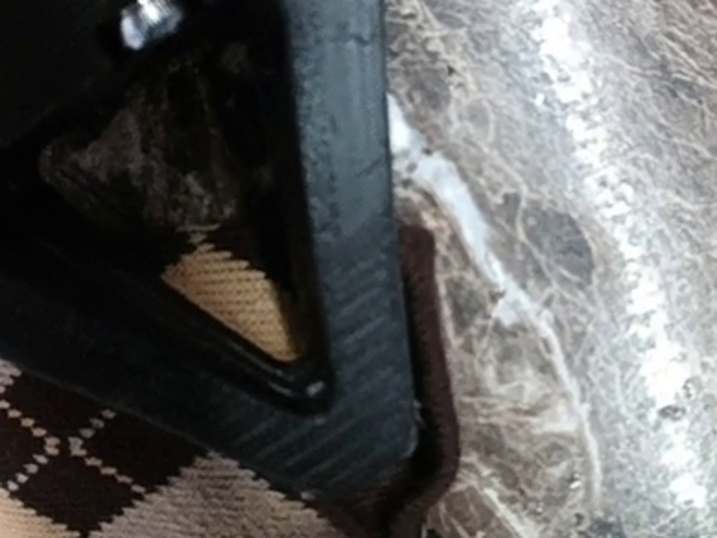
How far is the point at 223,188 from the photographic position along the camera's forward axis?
10.5cm

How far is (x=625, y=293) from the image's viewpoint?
100 mm

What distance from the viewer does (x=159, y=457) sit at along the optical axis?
10.2 centimetres

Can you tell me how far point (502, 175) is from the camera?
0.101 meters

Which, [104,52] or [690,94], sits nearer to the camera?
[104,52]

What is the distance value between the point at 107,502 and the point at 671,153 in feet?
0.383

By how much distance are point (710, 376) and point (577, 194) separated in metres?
0.041

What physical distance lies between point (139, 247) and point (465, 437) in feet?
0.212

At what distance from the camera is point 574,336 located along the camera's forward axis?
0.333 ft

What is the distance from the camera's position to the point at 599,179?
3.93 inches

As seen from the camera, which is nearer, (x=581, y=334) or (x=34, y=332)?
(x=34, y=332)

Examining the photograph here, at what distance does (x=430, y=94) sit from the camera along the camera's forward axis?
0.334 feet

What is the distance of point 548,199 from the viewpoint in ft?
0.331

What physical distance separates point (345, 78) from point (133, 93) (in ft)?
0.221

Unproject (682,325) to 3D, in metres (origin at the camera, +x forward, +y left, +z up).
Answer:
(0.099, -0.056, -0.010)

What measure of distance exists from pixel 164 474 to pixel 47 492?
2.6cm

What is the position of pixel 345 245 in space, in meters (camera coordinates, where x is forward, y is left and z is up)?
(0.063, 0.001, 0.002)

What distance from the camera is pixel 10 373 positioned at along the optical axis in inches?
4.08

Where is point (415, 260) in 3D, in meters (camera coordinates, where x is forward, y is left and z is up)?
(0.103, -0.009, 0.001)

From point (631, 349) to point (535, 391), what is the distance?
0.018 m

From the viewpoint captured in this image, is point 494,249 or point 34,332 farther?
point 494,249
